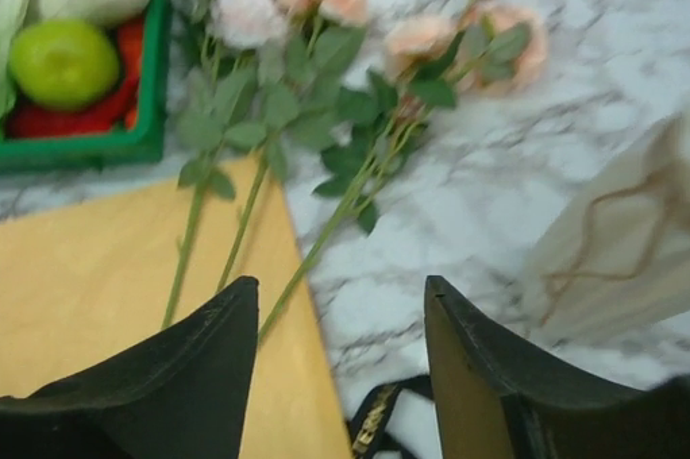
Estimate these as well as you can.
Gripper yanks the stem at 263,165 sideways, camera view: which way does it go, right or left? right
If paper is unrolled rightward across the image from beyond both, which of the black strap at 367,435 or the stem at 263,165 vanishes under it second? the black strap
